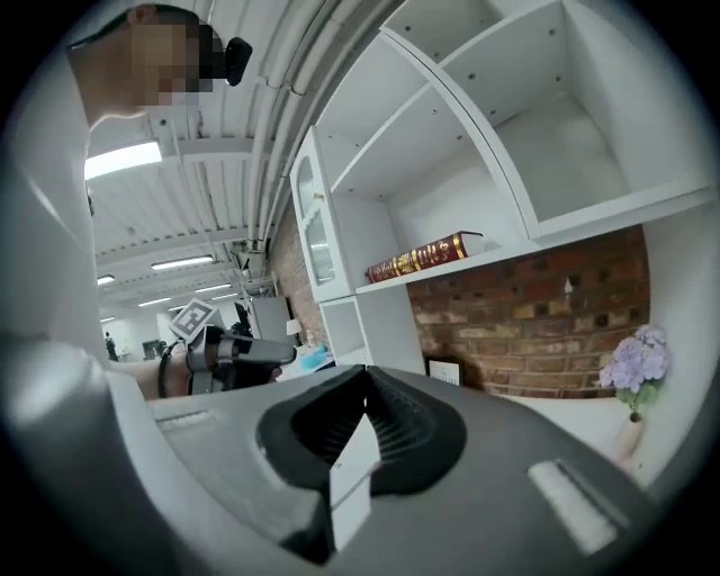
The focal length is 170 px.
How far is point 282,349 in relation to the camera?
208 millimetres

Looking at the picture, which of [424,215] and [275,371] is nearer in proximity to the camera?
[275,371]

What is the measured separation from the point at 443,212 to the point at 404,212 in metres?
0.15

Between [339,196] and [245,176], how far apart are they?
2.11 meters

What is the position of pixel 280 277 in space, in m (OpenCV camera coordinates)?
(-1.473, -0.133, 2.850)

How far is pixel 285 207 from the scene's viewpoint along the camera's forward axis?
2037 millimetres

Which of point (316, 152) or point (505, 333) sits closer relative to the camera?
point (505, 333)

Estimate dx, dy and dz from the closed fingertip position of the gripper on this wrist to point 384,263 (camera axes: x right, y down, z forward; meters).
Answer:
(0.060, -0.107, 0.322)

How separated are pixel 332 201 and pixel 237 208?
9.079 feet

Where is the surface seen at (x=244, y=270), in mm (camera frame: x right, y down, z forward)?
(-2366, -284, 2985)

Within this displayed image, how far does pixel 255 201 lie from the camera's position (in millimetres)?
1706

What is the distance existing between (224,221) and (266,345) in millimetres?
3406

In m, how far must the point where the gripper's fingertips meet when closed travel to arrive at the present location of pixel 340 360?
0.62

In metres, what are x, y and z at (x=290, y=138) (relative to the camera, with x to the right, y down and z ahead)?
(-0.658, -1.321, 1.191)

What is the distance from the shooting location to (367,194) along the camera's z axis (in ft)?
1.78

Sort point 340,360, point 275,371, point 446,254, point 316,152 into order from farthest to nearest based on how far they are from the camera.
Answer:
point 340,360, point 316,152, point 446,254, point 275,371

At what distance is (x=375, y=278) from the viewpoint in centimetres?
46.5

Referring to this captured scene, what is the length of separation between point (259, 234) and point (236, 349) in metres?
2.94

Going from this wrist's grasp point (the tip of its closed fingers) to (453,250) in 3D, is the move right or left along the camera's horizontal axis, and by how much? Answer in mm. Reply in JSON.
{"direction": "right", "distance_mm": 168}

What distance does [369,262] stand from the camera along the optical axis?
0.53 metres

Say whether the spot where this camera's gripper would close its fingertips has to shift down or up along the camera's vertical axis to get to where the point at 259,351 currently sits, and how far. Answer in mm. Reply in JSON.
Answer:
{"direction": "down", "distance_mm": 34}

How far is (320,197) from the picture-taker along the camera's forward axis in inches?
19.66

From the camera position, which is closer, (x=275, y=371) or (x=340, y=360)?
(x=275, y=371)

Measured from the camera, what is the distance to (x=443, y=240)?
0.29 meters

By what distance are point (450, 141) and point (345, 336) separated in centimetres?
79.0

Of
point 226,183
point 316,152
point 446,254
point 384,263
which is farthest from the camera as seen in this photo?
point 226,183

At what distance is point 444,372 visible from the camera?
0.54 m
